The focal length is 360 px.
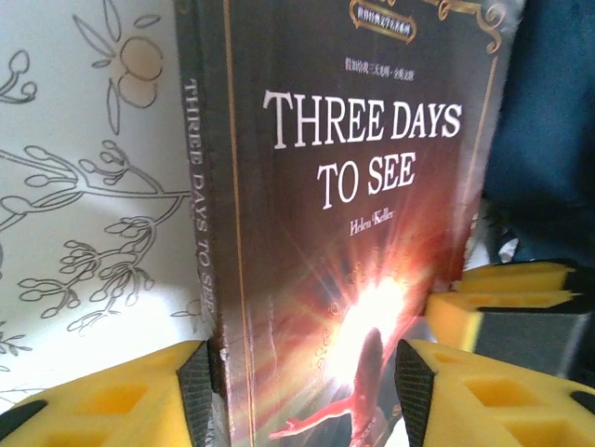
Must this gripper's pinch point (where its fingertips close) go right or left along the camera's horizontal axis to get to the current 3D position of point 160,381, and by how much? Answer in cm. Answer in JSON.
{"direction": "left", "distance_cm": 2.9}

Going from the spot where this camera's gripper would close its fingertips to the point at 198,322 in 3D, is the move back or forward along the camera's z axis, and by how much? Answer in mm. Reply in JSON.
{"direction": "forward", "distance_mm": 30}

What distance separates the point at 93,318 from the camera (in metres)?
0.103

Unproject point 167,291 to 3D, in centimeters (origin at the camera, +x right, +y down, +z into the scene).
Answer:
(-4.2, 2.1, 11.4)

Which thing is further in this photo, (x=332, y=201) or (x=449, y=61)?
(x=449, y=61)

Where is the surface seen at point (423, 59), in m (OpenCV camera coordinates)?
(0.041, -0.055, 0.120)

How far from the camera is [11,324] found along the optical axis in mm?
91

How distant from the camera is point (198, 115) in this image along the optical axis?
7.0 centimetres

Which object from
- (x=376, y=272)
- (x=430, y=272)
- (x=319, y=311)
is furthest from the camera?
(x=430, y=272)

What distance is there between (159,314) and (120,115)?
2.39 inches

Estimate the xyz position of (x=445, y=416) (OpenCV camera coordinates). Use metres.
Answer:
(0.026, 0.034, 0.064)

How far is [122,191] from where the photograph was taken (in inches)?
3.88

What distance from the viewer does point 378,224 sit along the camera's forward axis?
0.421 feet

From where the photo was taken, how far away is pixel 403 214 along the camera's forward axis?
14.2 cm

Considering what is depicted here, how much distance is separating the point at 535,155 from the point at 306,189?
0.142m

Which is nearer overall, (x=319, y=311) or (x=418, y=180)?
(x=319, y=311)

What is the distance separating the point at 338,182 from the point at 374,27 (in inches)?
1.71

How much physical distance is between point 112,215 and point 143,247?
1.3cm

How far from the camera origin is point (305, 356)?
0.111 metres

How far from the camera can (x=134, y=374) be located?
0.073m

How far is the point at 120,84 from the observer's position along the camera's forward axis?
92 mm

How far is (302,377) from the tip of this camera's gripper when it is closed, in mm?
23

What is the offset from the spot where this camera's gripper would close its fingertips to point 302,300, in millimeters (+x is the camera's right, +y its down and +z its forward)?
(-1, -13, 10)

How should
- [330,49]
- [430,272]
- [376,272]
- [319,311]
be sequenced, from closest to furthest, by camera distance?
[330,49] → [319,311] → [376,272] → [430,272]

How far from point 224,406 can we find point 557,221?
0.189 meters

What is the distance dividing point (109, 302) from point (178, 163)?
45 mm

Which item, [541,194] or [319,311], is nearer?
[319,311]
